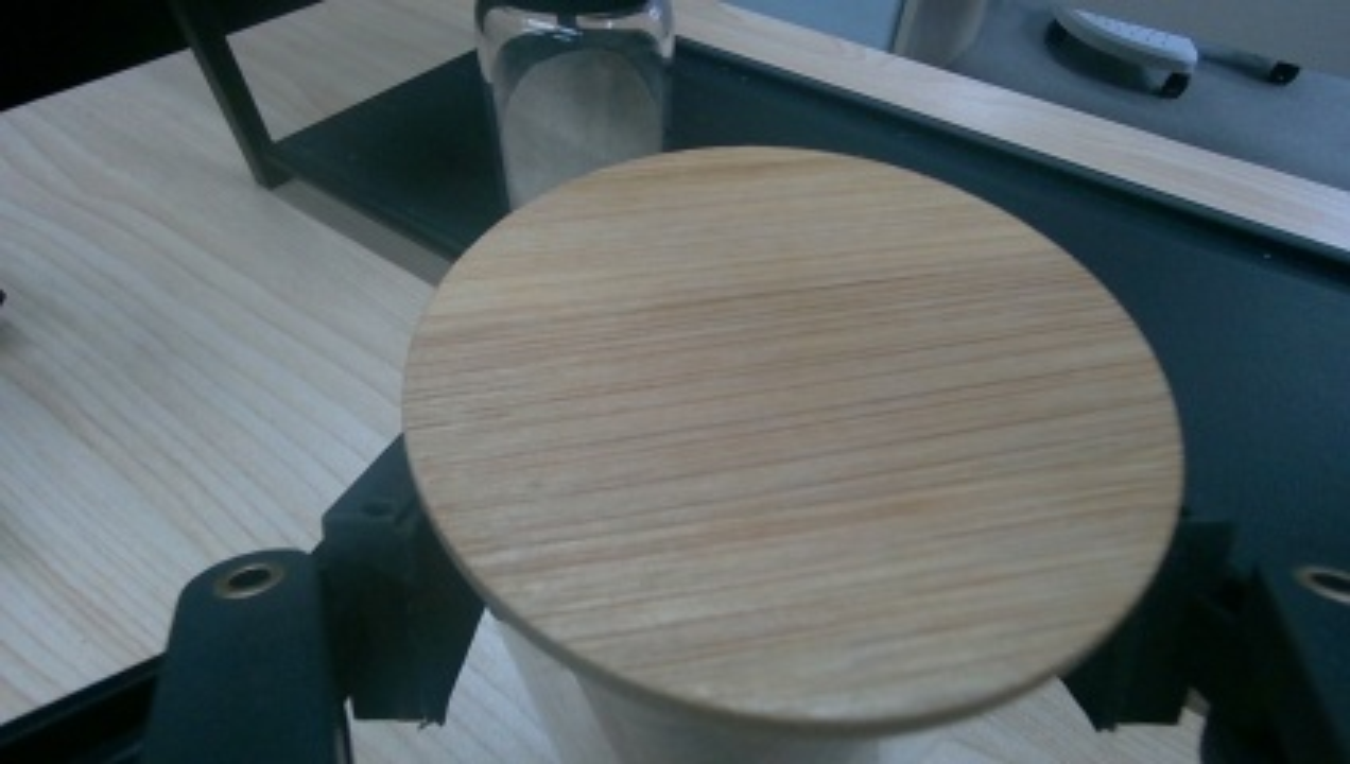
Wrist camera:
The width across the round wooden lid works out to 7.8cm.
